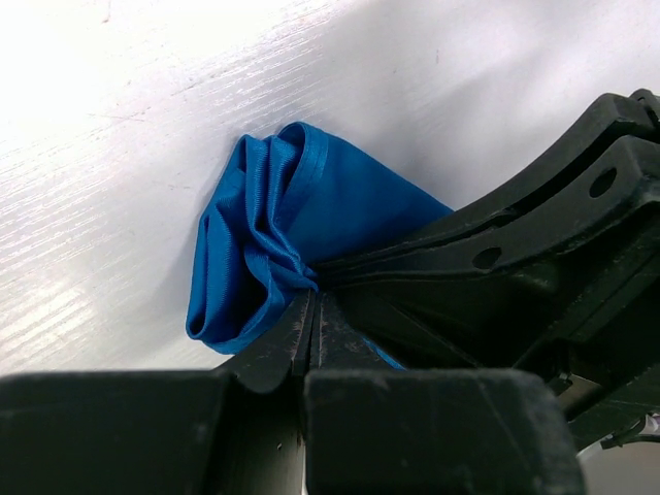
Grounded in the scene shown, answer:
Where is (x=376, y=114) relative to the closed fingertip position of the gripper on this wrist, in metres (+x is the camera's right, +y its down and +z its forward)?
(0.023, -0.072, 0.012)

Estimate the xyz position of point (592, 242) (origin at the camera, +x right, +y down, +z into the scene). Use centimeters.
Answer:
(6.0, -0.2, 9.3)

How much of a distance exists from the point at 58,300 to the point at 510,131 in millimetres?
204

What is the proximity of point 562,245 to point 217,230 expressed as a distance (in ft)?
0.343

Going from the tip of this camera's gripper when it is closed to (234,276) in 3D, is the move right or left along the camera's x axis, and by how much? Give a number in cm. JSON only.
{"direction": "left", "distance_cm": 2.9}

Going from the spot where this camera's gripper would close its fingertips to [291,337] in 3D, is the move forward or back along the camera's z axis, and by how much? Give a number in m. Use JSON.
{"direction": "back", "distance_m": 0.053}

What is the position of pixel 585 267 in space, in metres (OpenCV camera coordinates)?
(0.060, 0.003, 0.095)

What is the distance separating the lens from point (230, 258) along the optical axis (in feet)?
0.458

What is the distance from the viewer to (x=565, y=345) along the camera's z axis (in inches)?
4.23

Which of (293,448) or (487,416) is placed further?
(293,448)

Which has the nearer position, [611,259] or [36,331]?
[611,259]

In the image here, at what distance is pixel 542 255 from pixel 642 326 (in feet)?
0.098

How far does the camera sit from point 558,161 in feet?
0.356

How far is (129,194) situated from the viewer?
0.133 m

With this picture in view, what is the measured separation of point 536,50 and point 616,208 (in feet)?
0.452

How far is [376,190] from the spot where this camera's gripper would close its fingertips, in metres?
0.048

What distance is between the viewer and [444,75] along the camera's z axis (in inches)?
6.61

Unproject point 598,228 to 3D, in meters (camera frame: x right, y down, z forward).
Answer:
(0.056, -0.005, 0.084)

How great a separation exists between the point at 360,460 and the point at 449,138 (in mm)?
173

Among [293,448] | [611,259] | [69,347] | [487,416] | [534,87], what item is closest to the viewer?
[487,416]

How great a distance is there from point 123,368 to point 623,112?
18.1 cm

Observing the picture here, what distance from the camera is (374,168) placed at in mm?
156

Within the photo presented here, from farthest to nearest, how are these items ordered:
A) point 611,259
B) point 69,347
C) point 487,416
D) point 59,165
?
point 69,347
point 59,165
point 611,259
point 487,416

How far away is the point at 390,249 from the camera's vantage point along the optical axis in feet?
0.473

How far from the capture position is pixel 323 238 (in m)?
0.155

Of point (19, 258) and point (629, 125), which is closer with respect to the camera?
point (629, 125)

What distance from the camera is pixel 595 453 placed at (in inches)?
16.17
